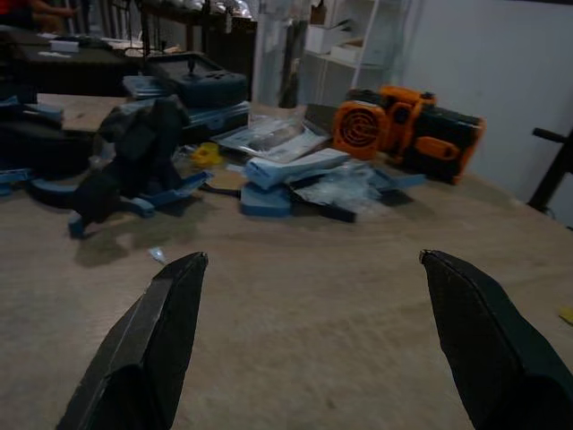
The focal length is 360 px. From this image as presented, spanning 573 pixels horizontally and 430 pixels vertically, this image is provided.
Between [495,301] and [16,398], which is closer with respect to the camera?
[495,301]

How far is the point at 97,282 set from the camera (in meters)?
0.23

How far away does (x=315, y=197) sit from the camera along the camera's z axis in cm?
34.4

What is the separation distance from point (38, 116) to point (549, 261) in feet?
1.73

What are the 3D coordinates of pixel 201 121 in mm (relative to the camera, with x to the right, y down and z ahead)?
(-97, -102, 422)

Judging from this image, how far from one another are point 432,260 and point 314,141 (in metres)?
0.39

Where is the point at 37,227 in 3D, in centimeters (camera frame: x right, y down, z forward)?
(-18.2, 1.3, 26.7)

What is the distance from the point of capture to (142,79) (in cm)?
50.8

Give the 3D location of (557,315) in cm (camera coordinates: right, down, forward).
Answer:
(19.5, 7.6, 26.2)

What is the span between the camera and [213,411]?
6.54 inches

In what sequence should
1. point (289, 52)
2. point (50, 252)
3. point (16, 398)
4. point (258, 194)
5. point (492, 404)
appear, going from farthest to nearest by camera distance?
point (289, 52) → point (258, 194) → point (50, 252) → point (16, 398) → point (492, 404)

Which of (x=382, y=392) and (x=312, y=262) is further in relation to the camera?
(x=312, y=262)

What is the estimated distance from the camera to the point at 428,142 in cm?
45.1

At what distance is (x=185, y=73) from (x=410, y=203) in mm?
319

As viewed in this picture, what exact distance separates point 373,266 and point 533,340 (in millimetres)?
217

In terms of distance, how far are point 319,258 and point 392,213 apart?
0.400 ft

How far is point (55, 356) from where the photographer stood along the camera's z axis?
0.586ft

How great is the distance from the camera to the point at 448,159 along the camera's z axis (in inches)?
17.74

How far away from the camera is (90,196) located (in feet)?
0.86

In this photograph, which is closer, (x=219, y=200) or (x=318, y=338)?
(x=318, y=338)

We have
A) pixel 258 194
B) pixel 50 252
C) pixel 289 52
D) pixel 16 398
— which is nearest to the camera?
pixel 16 398

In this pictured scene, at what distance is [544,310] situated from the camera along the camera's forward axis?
0.27 meters

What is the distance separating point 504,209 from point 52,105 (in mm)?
595
